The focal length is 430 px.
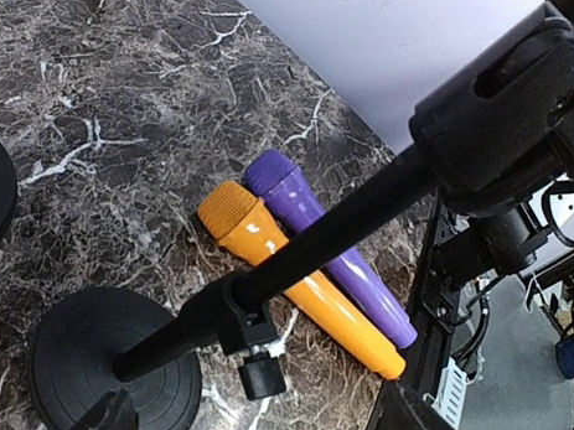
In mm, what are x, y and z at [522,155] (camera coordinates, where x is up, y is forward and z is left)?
(12, 83, -52)

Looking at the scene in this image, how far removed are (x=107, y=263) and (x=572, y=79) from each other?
27.7 cm

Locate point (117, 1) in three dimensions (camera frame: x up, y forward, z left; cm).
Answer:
(24.5, 41.9, 19.3)

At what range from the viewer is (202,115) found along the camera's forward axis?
0.41 metres

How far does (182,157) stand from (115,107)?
0.08 meters

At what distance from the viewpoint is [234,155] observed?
16.16 inches

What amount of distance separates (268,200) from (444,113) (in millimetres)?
291

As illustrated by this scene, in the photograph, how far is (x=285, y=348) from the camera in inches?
12.97

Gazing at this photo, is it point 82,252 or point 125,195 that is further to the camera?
point 125,195

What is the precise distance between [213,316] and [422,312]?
0.38 meters

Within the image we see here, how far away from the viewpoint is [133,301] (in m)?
0.26

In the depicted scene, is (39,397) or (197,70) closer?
(39,397)

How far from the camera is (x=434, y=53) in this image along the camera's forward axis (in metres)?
0.61

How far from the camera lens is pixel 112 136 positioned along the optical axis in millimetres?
326

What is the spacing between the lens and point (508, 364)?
54.5 cm

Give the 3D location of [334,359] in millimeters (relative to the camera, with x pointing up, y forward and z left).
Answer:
(-126, 355, -42)

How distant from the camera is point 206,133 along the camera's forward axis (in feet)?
1.31

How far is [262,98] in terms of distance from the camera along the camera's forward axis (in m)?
0.49

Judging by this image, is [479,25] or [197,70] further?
[479,25]

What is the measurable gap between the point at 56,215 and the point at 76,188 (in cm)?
2.8

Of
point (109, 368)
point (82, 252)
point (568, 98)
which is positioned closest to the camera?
point (568, 98)

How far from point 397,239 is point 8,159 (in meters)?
0.43

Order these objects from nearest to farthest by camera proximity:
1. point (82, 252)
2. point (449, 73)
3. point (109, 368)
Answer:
1. point (109, 368)
2. point (82, 252)
3. point (449, 73)
